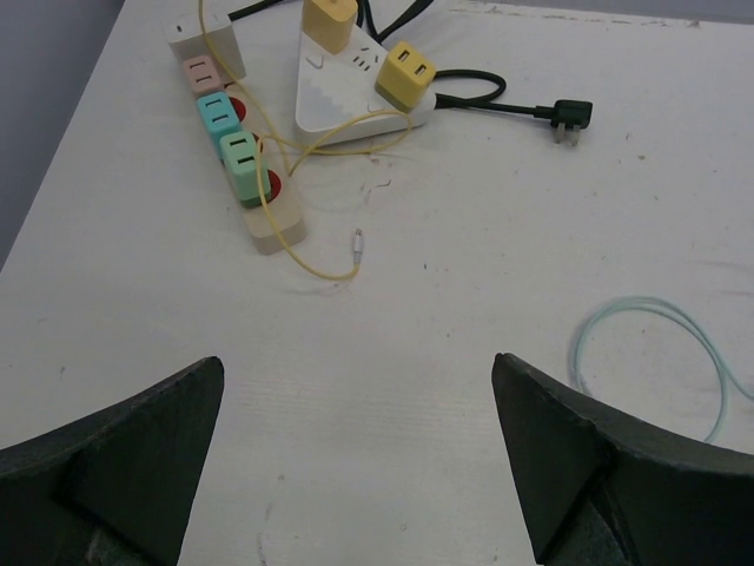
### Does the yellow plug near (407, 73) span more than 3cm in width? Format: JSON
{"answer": true}

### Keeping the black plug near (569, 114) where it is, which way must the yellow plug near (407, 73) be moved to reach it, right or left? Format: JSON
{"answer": "right"}

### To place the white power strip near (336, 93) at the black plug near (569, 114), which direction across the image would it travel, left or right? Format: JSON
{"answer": "right"}

